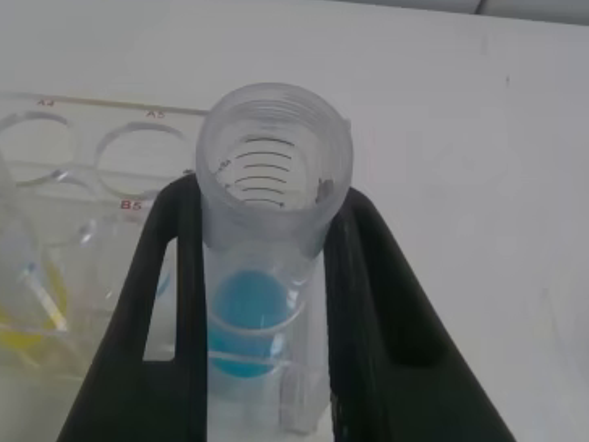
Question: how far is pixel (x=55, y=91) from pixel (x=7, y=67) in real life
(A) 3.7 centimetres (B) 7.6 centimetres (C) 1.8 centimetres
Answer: (A)

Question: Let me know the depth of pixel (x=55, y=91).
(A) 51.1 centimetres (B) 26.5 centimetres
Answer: (B)

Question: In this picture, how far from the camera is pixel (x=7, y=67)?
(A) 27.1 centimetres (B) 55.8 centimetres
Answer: (A)

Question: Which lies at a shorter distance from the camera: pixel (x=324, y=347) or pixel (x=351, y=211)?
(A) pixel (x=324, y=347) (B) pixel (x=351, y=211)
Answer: (B)

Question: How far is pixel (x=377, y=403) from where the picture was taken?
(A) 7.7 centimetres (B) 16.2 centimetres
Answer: (A)

